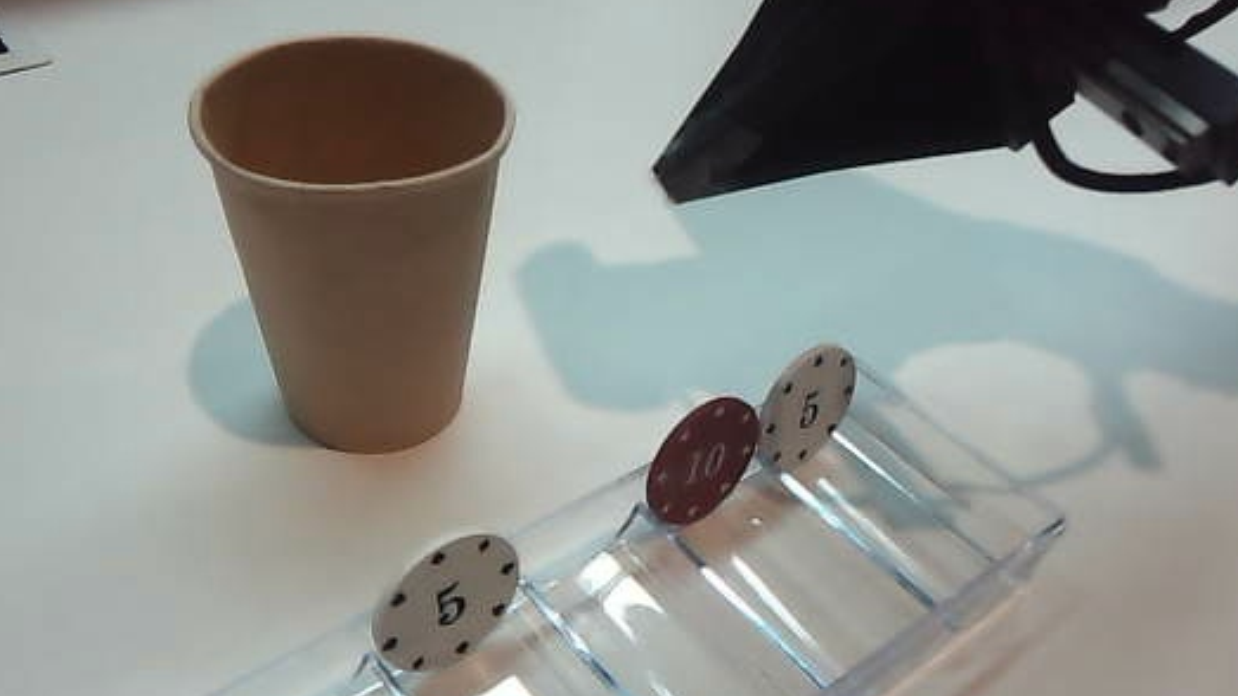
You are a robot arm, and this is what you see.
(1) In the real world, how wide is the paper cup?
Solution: 6.5 cm
